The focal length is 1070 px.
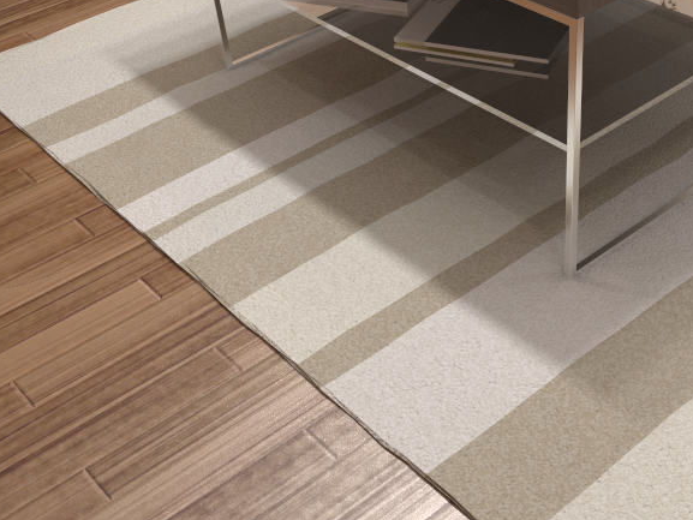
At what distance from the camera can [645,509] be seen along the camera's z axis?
1441mm

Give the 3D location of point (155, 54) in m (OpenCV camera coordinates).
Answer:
(-0.46, -0.50, 2.65)

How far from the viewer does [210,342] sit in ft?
6.00

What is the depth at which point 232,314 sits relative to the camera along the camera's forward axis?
1.88m

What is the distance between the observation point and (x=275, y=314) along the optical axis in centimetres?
185

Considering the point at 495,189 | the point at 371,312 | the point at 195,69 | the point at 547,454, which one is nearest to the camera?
the point at 547,454

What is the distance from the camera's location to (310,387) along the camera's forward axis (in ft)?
5.63

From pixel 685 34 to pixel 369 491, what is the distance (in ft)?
3.40

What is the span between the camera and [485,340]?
174cm

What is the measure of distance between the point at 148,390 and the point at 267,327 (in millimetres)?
221

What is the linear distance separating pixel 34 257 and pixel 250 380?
58 cm

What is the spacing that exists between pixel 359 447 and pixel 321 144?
2.74 feet

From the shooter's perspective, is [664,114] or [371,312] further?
[664,114]

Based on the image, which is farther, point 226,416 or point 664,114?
point 664,114

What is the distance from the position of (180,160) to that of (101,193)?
7.1 inches

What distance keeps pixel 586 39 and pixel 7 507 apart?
49.9 inches

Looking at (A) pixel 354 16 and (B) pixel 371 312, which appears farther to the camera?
(A) pixel 354 16

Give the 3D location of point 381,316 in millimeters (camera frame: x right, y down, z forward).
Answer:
(60, 96, 1813)

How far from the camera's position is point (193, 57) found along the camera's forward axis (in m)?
2.62

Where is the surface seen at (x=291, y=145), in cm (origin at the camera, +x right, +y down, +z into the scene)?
(-12, -24, 227)

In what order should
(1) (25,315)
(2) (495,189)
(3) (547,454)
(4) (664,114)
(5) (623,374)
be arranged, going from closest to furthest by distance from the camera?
1. (3) (547,454)
2. (5) (623,374)
3. (1) (25,315)
4. (2) (495,189)
5. (4) (664,114)

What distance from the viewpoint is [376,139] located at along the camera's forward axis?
2.25 m

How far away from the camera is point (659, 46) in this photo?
1.91m
